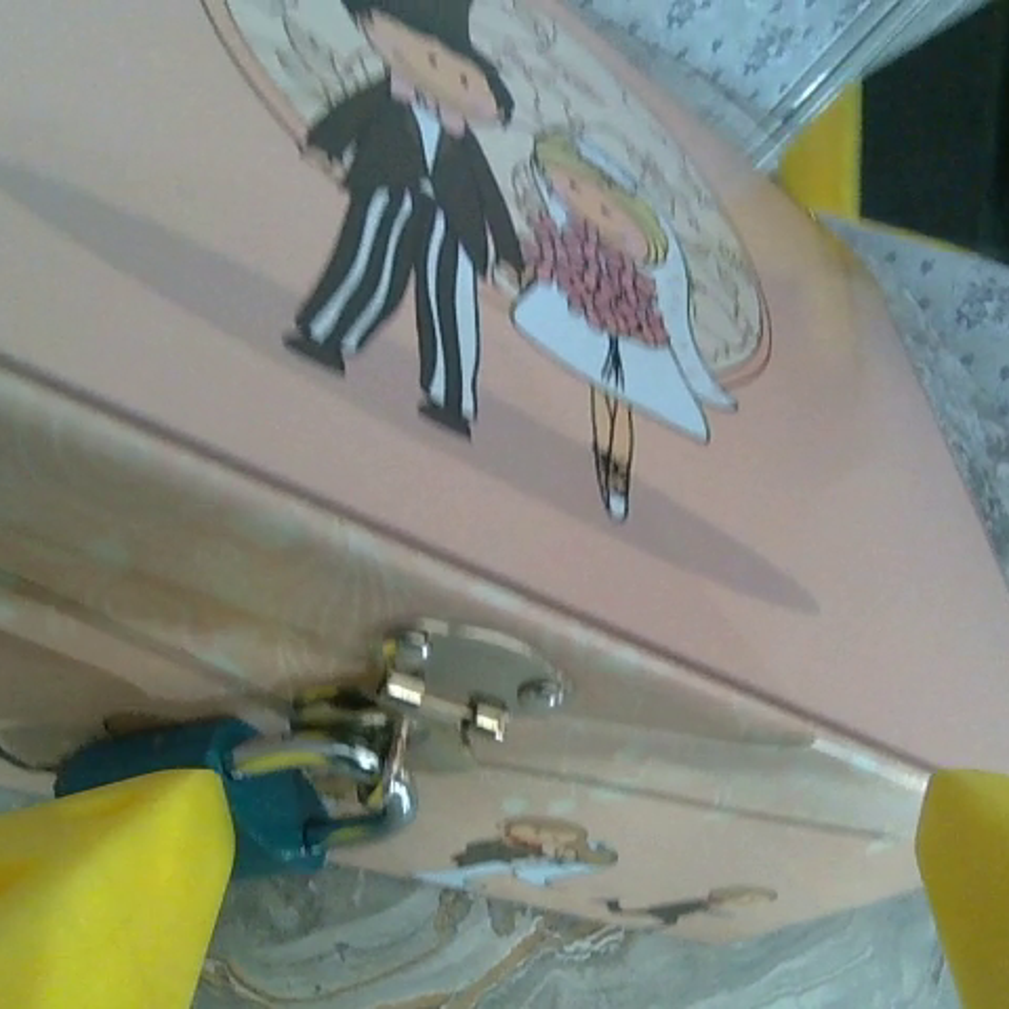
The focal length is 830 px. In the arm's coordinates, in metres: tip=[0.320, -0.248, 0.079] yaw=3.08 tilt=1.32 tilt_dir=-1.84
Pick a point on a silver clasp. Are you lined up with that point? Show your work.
Silver clasp: at (450, 677)
Going straight down, the gripper lands at: (299, 949)
Gap right in the picture ≈ -0.020 m, ignoring height (the point only appears right of the landing spot because of the viewpoint)
Gap up in the picture ≈ 0.008 m
Picture right, in the arm's axes = (cos(yaw), sin(yaw)) = (cos(3.08), sin(3.08)) = (-0.998, 0.062)
Picture up, in the arm's axes = (-sin(yaw), cos(yaw)) = (-0.062, -0.998)
Move = gap right · picture right + gap up · picture up = -0.020 · (-0.998, 0.062) + 0.008 · (-0.062, -0.998) = (0.019, -0.009) m
Goal = tip + move = (0.320, -0.248) + (0.019, -0.009) = (0.339, -0.257) m
Distance to move = √(0.019² + (-0.009)²) = 0.021 m
Lined up (within 0.02 m)? 0.021 ≥ 0.02, so no
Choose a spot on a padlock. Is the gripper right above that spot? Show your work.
Padlock: at (278, 822)
Going straight down, the gripper lands at: (299, 949)
Gap right in the picture ≈ -0.022 m
Gap up in the picture ≈ 0.002 m
Picture right, in the arm's axes = (cos(yaw), sin(yaw)) = (cos(3.08), sin(3.08)) = (-0.998, 0.062)
Picture up, in the arm's axes = (-sin(yaw), cos(yaw)) = (-0.062, -0.998)
Move = gap right · picture right + gap up · picture up = -0.022 · (-0.998, 0.062) + 0.002 · (-0.062, -0.998) = (0.022, -0.003) m
Goal = tip + move = (0.320, -0.248) + (0.022, -0.003) = (0.342, -0.251) m
Distance to move = √(0.022² + (-0.003)²) = 0.022 m
Lined up (within 0.02 m)? 0.022 ≥ 0.02, so no
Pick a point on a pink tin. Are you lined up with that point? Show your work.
Pink tin: at (194, 253)
Going straight down, the gripper lands at: (299, 949)
Gap right in the picture ≈ -0.061 m
Gap up in the picture ≈ 0.030 m
Picture right, in the arm's axes = (cos(yaw), sin(yaw)) = (cos(3.08), sin(3.08)) = (-0.998, 0.062)
Picture up, in the arm's axes = (-sin(yaw), cos(yaw)) = (-0.062, -0.998)
Move = gap right · picture right + gap up · picture up = -0.061 · (-0.998, 0.062) + 0.030 · (-0.062, -0.998) = (0.059, -0.034) m
Goal = tip + move = (0.320, -0.248) + (0.059, -0.034) = (0.379, -0.282) m
Distance to move = √(0.059² + (-0.034)²) = 0.068 m
Lined up (within 0.02 m)? 0.068 ≥ 0.02, so no
